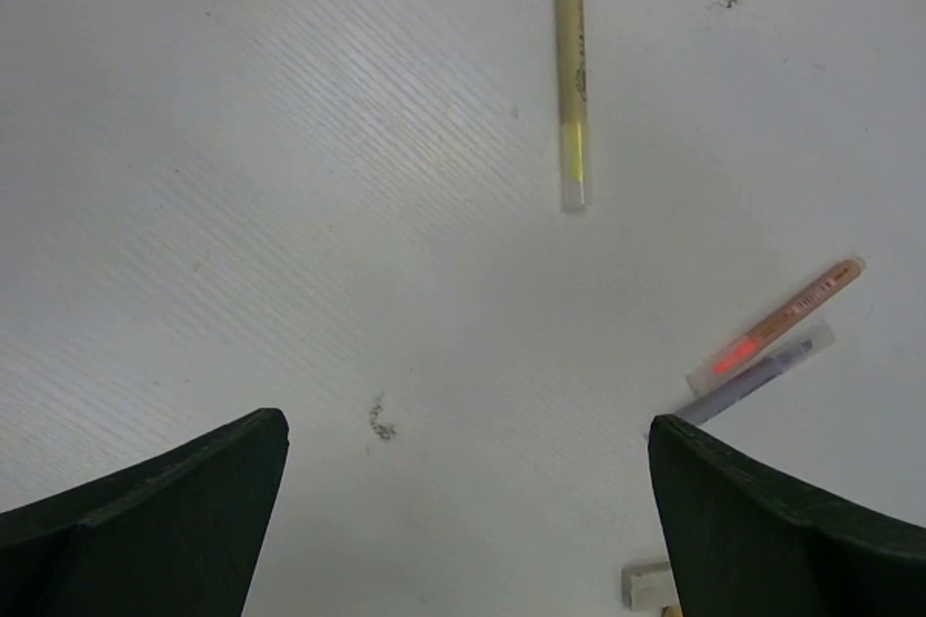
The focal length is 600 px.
Query: How much reach is still needed along the approach axis to get level with the yellow highlighter @ (x=572, y=68)?
Result: around 0.196 m
Query: How much reach is still needed along the approach axis to get level with the pen @ (x=729, y=393)?
Result: around 0.105 m
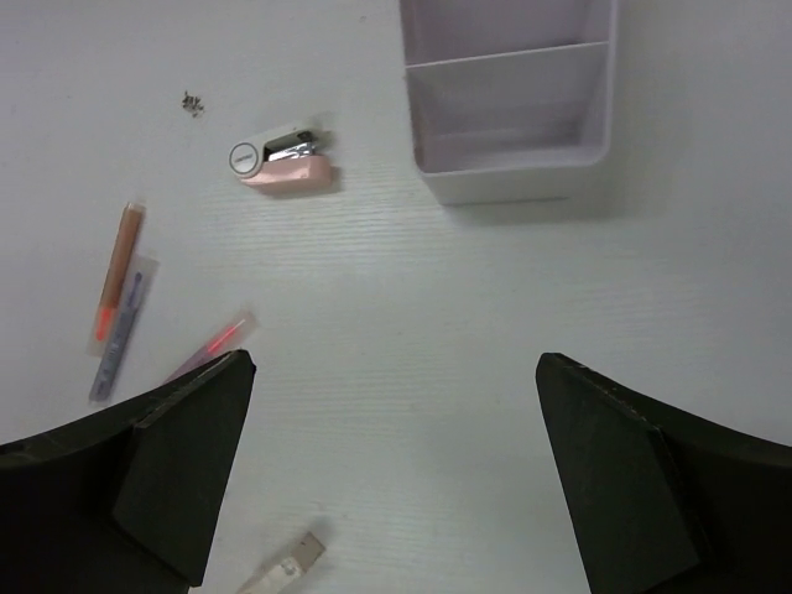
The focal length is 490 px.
Query: How much reach is still needed along the approach axis to get level with the orange pen @ (x=130, y=223)?
Result: around 0.193 m
Query: How much reach is still needed along the approach axis to get level with the pink eraser-like block @ (x=287, y=176)?
Result: around 0.181 m
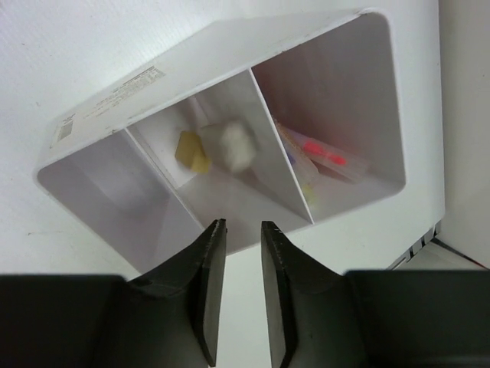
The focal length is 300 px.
Query: How much reach is still needed along the approach axis to get level with the white three-compartment box @ (x=317, y=72)?
Result: around 0.061 m
